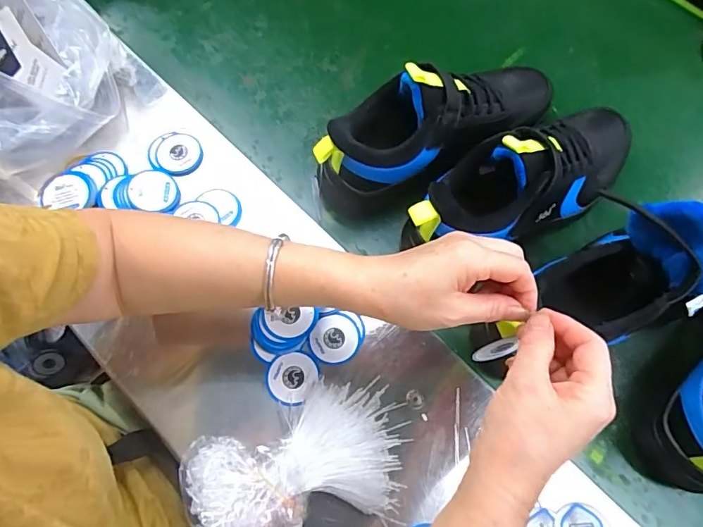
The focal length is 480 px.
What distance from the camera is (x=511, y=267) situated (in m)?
0.321

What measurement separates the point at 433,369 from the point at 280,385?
14.0cm

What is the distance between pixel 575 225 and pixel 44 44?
586mm

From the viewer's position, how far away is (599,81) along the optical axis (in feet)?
1.939

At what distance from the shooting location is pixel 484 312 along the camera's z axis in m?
0.329

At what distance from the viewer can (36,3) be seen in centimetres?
48.4

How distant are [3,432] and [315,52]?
0.527 meters

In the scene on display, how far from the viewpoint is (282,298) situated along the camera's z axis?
351 millimetres

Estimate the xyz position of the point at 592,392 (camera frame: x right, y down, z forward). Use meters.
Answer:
(0.141, 0.075, 0.278)

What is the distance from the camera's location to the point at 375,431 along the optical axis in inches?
15.89

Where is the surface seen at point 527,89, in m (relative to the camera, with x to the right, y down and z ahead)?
(0.197, -0.194, 0.532)

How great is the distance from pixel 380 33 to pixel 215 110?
0.232 m

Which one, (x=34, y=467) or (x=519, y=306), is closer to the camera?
(x=34, y=467)

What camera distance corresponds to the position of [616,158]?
51.7 cm

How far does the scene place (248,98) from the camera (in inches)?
22.81

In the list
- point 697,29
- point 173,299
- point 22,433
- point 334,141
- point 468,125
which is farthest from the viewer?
point 697,29

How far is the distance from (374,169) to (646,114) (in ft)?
1.208

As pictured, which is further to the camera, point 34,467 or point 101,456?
point 101,456

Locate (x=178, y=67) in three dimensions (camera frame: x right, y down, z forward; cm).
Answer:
(-21.4, -24.2, 59.0)

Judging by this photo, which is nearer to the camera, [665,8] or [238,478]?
[238,478]

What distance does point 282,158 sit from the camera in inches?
21.48

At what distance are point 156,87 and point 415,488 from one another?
0.507 m

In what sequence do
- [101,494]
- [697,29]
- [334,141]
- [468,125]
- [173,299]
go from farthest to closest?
[697,29], [468,125], [334,141], [173,299], [101,494]
